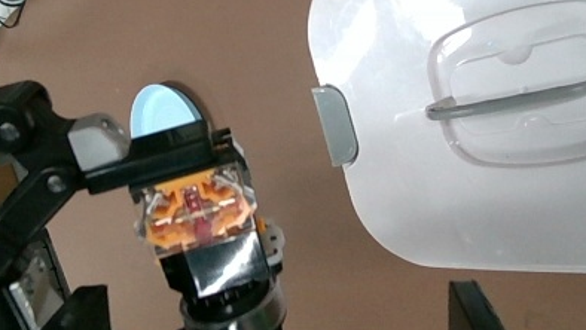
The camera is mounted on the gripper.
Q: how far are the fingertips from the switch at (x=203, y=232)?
It measures 8.9 cm.
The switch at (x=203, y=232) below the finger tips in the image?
No.
